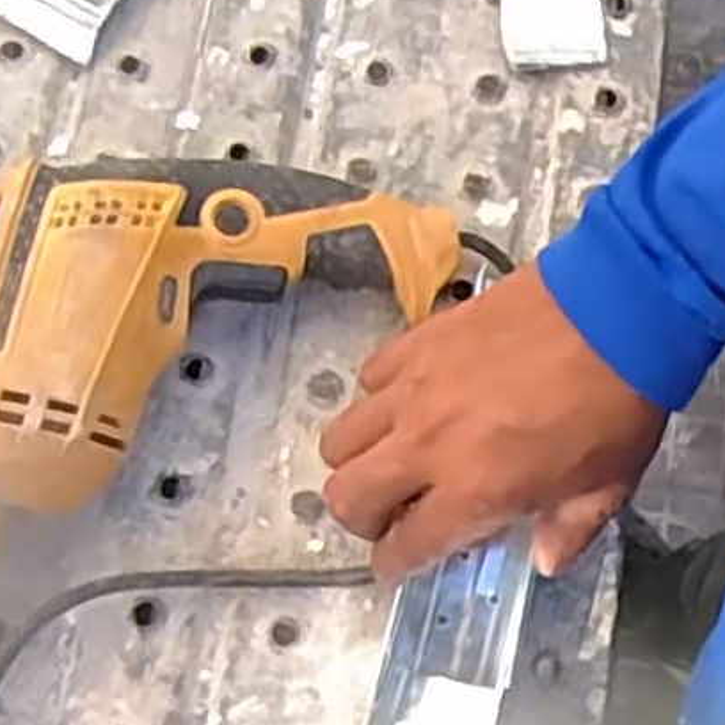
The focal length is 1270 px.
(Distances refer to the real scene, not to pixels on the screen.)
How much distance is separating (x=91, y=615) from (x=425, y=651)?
0.128 meters

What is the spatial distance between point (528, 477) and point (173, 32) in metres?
0.286

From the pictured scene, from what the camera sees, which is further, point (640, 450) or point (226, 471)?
point (226, 471)

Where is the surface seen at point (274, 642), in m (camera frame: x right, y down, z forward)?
(-0.033, 0.107, 0.486)

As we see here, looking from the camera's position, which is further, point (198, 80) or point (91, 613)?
point (198, 80)

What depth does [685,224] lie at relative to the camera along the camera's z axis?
15.02 inches

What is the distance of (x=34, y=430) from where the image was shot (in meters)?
0.447

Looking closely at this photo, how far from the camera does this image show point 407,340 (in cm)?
44.0

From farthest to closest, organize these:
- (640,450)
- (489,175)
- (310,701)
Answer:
(489,175), (310,701), (640,450)

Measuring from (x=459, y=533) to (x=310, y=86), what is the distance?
23.3cm

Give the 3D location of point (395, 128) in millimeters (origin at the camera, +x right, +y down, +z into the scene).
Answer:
(14, -101, 549)

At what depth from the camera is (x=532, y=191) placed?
21.54 inches

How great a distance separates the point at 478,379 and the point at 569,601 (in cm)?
11.6

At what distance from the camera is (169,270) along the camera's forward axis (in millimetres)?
480

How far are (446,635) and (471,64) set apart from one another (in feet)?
0.819

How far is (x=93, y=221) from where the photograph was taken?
47.2 centimetres

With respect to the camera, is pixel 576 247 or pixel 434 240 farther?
pixel 434 240

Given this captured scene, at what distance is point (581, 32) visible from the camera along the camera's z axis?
57.0 cm

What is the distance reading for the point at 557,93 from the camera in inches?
22.18

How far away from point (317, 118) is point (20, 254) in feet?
0.498

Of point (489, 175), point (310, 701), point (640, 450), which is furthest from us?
point (489, 175)

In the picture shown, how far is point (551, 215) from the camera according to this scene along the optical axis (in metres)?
0.543

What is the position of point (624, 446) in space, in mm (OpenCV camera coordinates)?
(83, 27, 400)
